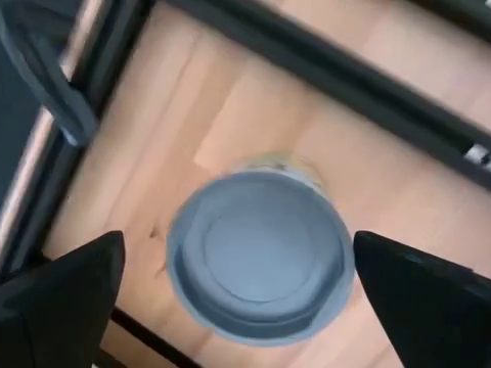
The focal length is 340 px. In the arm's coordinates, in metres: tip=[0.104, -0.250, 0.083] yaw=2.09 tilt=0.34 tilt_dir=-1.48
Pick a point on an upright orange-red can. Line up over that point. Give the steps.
Upright orange-red can: pixel (256, 257)
Going straight down, the gripper lands at: (253, 229)
Gap right in the image ≈ 0.001 m
Gap up in the image ≈ -0.011 m
Image right, in the arm's axes = (cos(yaw), sin(yaw)) = (cos(2.09), sin(2.09)) = (-0.496, 0.868)
Image up, in the arm's axes = (-sin(yaw), cos(yaw)) = (-0.868, -0.496)
Move = gap right × image right + gap up × image up = 0.001 × (-0.496, 0.868) + (-0.011) × (-0.868, -0.496) = (0.009, 0.006) m
Target = tip + move = (0.104, -0.250) + (0.009, 0.006) = (0.113, -0.244) m
Distance to move = √(0.009² + 0.006²) = 0.011 m
Lined up already (within 0.02 m)? 0.011 < 0.02, so yes
